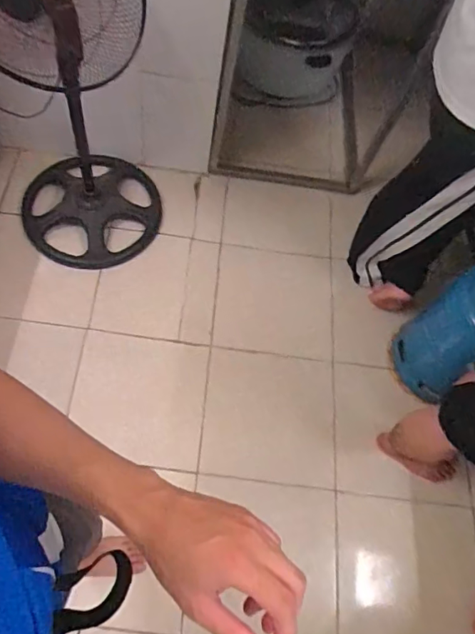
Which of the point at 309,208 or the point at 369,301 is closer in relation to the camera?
the point at 369,301

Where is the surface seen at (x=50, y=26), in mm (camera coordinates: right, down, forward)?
(-393, -609, 1027)

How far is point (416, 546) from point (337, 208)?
1187 millimetres

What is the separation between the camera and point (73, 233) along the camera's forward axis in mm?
1651

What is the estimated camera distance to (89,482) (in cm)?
38.8

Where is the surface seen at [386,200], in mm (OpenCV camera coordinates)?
(416, -329, 1472)

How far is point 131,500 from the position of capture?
0.385 m

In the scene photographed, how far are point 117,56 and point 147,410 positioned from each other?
0.952 m

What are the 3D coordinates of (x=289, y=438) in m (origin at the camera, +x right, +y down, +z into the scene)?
(0.152, 0.362, 1.524)

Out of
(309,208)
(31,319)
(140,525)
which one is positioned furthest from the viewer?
(309,208)

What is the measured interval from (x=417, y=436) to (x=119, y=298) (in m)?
0.975

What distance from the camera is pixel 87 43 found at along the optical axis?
1099 mm

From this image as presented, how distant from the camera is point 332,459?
150.5cm

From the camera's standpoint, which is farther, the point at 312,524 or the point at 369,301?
the point at 369,301

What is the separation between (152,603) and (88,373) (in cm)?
65.6

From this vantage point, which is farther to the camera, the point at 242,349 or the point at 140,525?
the point at 242,349

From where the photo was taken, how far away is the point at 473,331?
1.471 metres

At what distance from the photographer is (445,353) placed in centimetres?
155.7

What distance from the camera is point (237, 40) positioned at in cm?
161.1

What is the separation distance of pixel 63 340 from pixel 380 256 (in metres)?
1.042

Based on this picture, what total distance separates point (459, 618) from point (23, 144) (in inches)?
76.09

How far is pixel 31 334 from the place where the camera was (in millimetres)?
1532

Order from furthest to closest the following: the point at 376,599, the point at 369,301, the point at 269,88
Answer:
the point at 269,88 > the point at 369,301 > the point at 376,599
